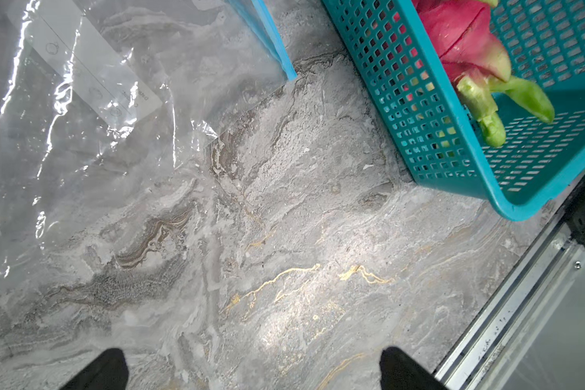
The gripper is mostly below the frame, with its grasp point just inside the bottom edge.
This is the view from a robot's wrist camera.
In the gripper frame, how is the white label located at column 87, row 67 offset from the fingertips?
left by 155 millimetres, up by 90 millimetres, forward by 213 millimetres
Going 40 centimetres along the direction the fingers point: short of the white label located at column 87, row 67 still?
no
